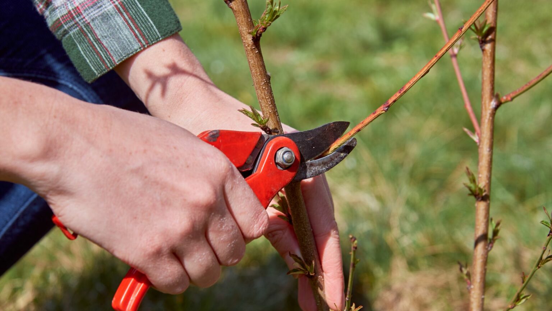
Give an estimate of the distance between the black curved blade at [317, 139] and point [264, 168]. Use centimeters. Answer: 4.5
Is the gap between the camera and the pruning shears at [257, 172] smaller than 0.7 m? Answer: Yes
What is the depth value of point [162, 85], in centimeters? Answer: 55.6
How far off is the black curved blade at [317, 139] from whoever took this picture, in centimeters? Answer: 50.7
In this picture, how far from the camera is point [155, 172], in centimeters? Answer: 43.1
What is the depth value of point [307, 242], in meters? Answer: 0.511
